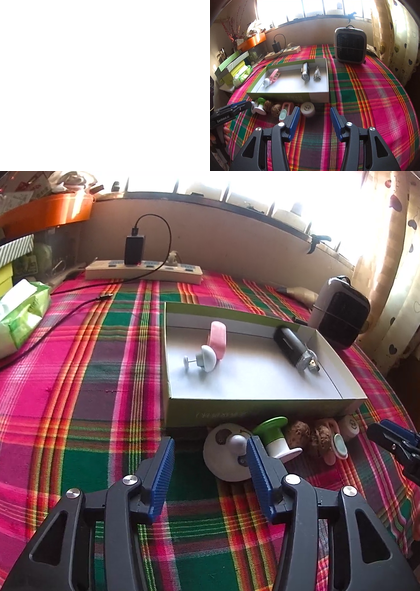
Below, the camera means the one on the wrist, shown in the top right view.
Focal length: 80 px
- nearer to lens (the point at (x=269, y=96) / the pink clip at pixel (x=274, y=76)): the point at (x=269, y=96)
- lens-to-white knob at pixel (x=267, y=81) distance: 233 millimetres
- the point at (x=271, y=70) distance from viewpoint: 296 millimetres
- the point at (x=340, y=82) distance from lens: 213 millimetres
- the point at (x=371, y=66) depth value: 255 millimetres
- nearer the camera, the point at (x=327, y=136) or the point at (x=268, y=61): the point at (x=327, y=136)
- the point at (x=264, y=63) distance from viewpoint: 432 millimetres
